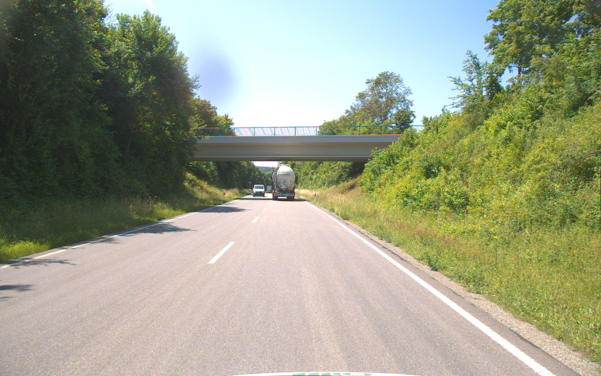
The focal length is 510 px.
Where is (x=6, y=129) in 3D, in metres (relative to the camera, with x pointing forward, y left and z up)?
(19.90, 11.79, 2.07)

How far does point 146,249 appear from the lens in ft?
40.7

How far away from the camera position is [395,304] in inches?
264

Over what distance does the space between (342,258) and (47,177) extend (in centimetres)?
1696

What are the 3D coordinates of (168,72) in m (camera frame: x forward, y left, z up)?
(32.88, 8.88, 6.97)

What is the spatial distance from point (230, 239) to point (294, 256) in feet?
13.8

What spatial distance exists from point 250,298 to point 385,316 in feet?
6.42

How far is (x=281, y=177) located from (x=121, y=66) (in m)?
24.2

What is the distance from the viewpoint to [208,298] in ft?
22.7

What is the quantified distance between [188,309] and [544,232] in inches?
421

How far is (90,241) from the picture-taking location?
14311 millimetres

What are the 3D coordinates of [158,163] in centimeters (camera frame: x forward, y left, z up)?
(3908, 1134, 155)

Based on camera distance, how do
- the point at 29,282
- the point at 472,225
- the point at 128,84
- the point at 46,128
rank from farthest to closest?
the point at 128,84 > the point at 46,128 > the point at 472,225 > the point at 29,282

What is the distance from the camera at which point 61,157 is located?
23.9m

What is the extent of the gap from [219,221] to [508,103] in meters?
22.5

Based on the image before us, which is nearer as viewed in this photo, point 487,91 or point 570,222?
point 570,222

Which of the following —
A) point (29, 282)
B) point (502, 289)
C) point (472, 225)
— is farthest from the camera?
point (472, 225)

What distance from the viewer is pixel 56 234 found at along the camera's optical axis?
1473 cm

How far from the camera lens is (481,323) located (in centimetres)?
576

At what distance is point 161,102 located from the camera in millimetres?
32457

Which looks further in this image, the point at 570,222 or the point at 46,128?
the point at 46,128

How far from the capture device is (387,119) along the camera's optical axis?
232ft

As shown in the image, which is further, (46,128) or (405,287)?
(46,128)
